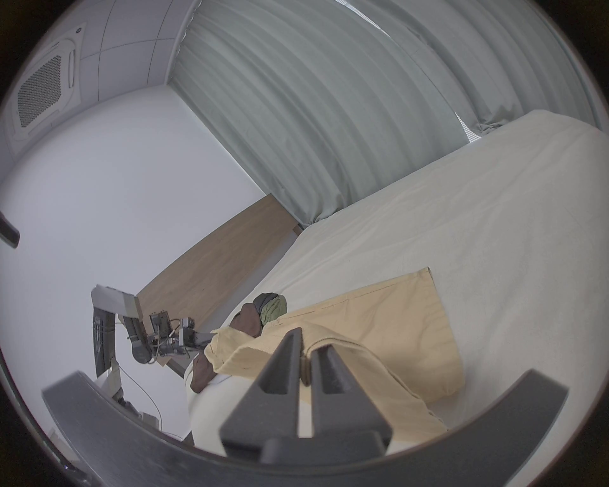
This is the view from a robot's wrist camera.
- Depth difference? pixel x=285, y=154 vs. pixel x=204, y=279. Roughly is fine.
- 0.26 m
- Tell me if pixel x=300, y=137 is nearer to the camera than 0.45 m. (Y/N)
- N
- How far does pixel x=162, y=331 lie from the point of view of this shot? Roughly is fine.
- 0.34 m
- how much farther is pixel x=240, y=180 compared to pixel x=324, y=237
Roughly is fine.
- 0.46 m
